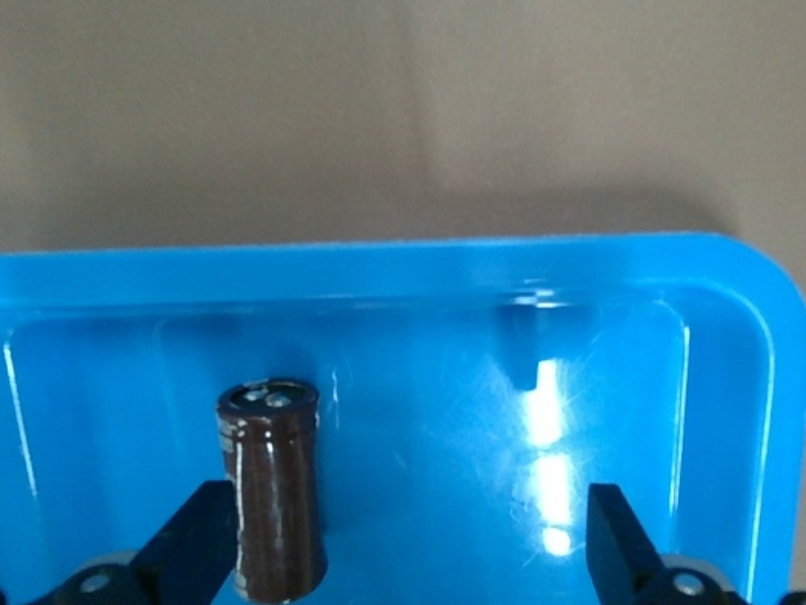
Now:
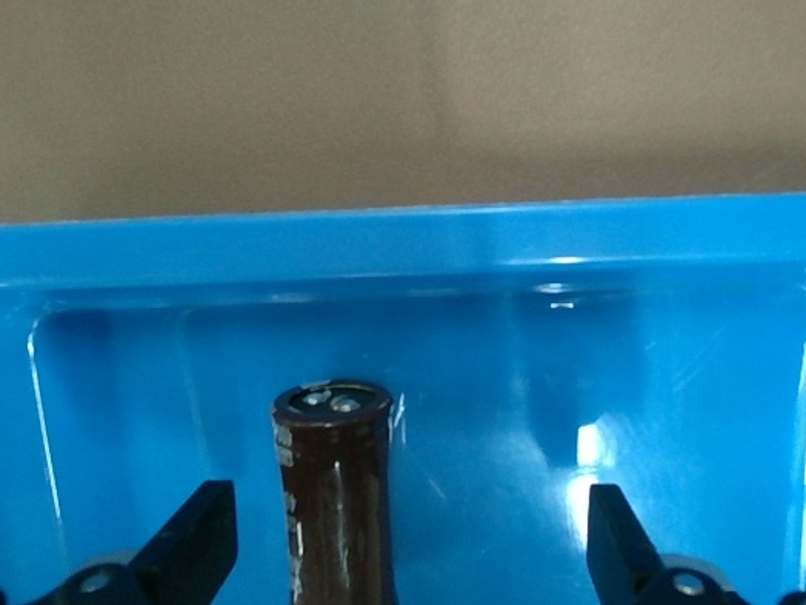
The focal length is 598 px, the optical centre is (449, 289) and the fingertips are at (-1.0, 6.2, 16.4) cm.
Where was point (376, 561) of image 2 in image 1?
[305, 528]
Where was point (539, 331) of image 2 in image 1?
[451, 336]
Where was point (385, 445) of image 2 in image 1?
[312, 433]
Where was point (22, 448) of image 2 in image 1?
out of view
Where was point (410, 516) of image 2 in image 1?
[337, 490]
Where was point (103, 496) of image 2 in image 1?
[74, 474]
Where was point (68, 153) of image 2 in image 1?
[36, 185]
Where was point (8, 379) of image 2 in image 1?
out of view
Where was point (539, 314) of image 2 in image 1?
[451, 322]
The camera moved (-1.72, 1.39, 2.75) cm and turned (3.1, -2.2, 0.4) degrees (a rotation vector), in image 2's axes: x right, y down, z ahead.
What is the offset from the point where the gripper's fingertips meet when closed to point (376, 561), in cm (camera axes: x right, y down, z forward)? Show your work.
In image 1: (305, 528)
Lens distortion: small
With the camera's turn undone = (305, 528) rotated by (-3.1, 2.2, -0.4) degrees = (328, 565)
Parallax in x = 328 - 376 = -48 px
Pixels from centre = 328 - 449 = -121 px
Depth = (focal length * move right - pixels from centre * move ahead) / parallax = (598 * (-1.72) - (-121) * 2.75) / (-48) = (-1028.56 - (-332.75)) / (-48) = -695.81 / (-48) = 14.5 cm
Right of the camera = (x - centre x) * depth / focal length = (376 - 449) * 14.5 / 598 = -1.8 cm
Down from the camera = (y - centre y) * depth / focal length = (561 - 289) * 14.5 / 598 = 6.6 cm
From the fingertips = (right, down, depth) - fingertips = (-1.8, 6.6, 14.5) - (-1.0, 6.2, 16.4) = (-0.8, 0.4, -1.9) cm
Between the fingers? yes
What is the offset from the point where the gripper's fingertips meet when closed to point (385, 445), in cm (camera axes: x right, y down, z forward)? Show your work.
In image 1: (312, 433)
Lens distortion: small
With the camera's turn undone = (312, 433) rotated by (-3.1, 2.2, -0.4) degrees = (335, 467)
Parallax in x = 335 - 385 = -50 px
Pixels from centre = 335 - 449 = -114 px
Depth = (focal length * move right - pixels from centre * move ahead) / parallax = (598 * (-1.72) - (-114) * 2.75) / (-50) = (-1028.56 - (-313.5)) / (-50) = -715.06 / (-50) = 14.3 cm
Right of the camera = (x - centre x) * depth / focal length = (385 - 449) * 14.3 / 598 = -1.5 cm
Down from the camera = (y - centre y) * depth / focal length = (445 - 289) * 14.3 / 598 = 3.7 cm
From the fingertips = (right, down, depth) - fingertips = (-1.5, 3.7, 14.3) - (-1.0, 6.2, 16.4) = (-0.5, -2.5, -2.1) cm
Between the fingers? no
